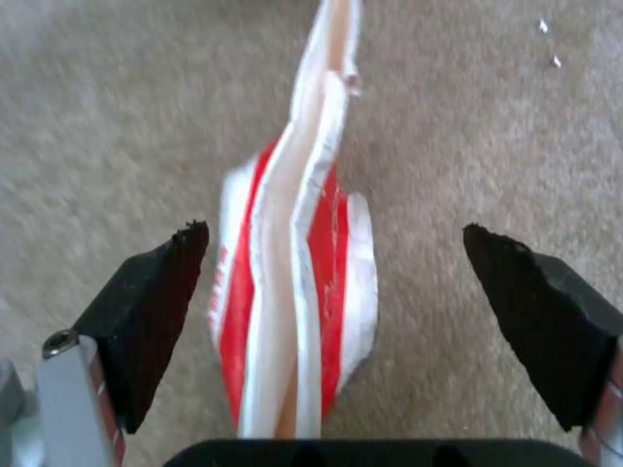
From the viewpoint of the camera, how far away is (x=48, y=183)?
17.6cm

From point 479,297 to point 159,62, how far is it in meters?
0.23

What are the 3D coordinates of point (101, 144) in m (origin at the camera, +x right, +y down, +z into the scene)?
(-0.126, -0.040, 0.187)

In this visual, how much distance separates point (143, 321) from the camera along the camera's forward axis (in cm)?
7.8

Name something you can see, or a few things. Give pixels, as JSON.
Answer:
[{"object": "carton", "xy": [292, 292]}]

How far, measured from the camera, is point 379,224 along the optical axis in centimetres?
17.8

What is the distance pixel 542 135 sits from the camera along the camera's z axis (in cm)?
21.2

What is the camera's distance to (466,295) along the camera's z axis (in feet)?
0.54

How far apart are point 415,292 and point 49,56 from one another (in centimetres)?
26.3

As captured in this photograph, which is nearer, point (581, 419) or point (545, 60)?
point (581, 419)

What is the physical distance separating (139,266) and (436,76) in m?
0.21

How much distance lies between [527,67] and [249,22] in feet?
0.69

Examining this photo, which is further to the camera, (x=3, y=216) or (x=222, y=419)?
(x=3, y=216)

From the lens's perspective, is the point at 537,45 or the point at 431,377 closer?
the point at 431,377

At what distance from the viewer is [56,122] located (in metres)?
0.19

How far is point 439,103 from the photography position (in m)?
0.22

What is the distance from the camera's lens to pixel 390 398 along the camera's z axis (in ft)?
0.47

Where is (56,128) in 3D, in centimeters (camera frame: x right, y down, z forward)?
(-15.5, -4.8, 19.0)
